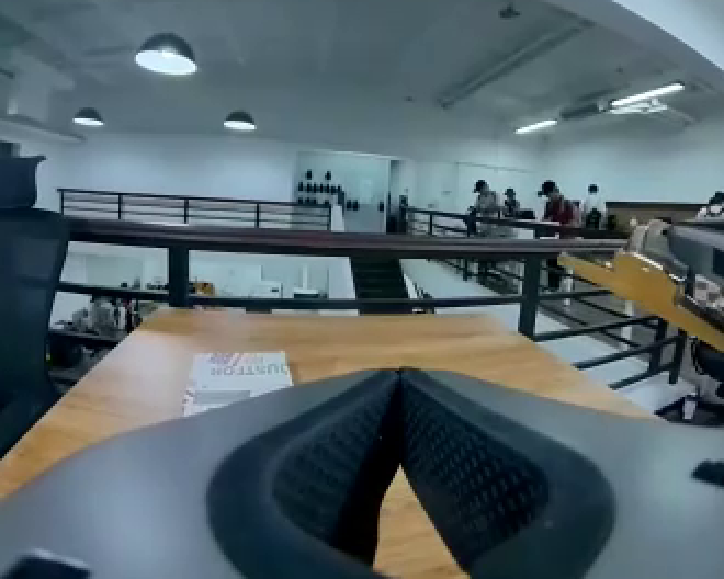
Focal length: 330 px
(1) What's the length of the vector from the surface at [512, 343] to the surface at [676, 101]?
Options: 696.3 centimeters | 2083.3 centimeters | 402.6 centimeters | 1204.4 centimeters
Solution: 696.3 centimeters
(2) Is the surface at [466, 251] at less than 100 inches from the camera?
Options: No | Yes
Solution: Yes
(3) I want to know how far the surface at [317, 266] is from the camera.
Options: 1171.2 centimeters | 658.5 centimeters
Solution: 658.5 centimeters
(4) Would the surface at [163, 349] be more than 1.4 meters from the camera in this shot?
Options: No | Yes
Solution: No
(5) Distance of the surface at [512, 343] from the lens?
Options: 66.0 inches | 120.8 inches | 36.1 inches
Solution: 36.1 inches
